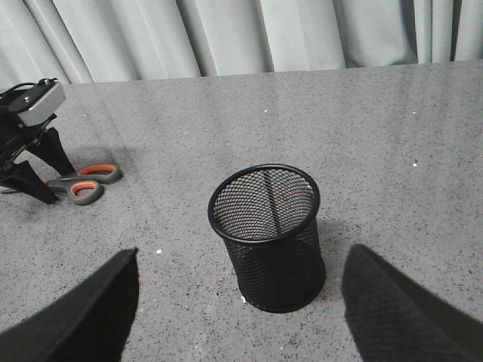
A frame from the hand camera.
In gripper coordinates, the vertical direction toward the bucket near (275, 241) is down.
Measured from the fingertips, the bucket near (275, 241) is 147 mm away.
